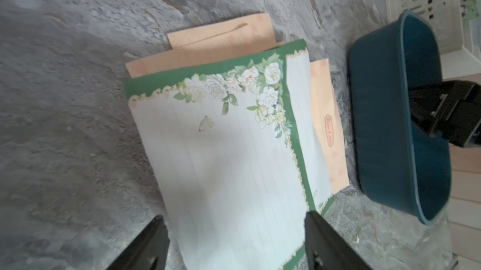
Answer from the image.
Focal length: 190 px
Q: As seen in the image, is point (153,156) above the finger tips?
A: yes
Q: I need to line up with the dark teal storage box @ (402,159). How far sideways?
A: 18.2 cm right
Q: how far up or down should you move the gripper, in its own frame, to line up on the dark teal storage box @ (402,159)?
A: 4.9 cm down
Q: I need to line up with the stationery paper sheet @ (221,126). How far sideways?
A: 1.1 cm left
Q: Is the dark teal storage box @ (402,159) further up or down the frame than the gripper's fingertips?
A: up
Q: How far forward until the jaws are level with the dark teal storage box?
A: 10.1 cm
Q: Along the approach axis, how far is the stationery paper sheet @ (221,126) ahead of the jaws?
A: 5.6 cm
